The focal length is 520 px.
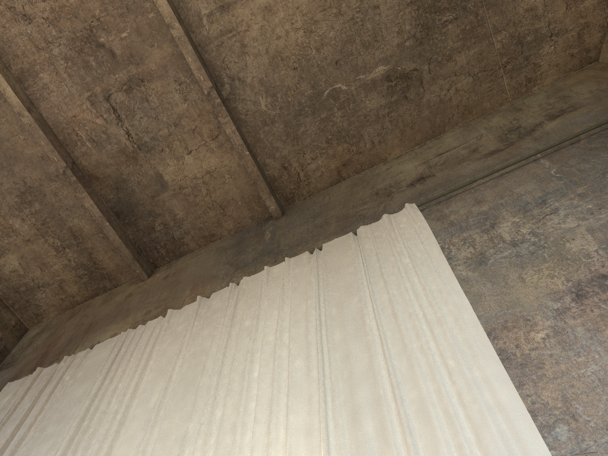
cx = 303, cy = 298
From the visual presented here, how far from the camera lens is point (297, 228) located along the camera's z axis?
9393 millimetres

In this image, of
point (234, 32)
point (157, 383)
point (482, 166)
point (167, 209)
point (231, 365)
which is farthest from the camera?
point (167, 209)

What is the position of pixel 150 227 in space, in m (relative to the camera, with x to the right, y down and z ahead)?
(-3.19, -1.48, 10.84)

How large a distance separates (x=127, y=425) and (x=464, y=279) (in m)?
4.33

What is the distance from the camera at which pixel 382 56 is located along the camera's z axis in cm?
922

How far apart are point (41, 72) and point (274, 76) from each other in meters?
4.18

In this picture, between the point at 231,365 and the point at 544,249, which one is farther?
the point at 231,365

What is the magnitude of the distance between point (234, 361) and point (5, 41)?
741cm

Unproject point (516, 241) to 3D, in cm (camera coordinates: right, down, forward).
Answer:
(240, -65, 590)

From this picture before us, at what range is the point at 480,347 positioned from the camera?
457cm

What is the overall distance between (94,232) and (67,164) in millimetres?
1548

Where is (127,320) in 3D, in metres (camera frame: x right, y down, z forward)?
(-3.23, 0.41, 9.57)

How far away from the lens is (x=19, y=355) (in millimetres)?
10853

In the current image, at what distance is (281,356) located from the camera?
5884 mm

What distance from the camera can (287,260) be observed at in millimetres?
7893

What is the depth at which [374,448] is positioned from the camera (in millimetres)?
4177

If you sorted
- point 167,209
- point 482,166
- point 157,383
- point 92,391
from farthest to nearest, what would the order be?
point 167,209 > point 482,166 > point 92,391 > point 157,383

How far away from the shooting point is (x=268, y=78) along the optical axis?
941cm

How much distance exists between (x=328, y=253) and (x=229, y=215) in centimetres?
382

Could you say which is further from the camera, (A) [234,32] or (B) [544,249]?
(A) [234,32]

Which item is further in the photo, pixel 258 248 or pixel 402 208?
pixel 258 248

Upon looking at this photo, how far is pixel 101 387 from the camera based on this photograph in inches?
293

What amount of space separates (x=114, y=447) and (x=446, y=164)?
21.6ft
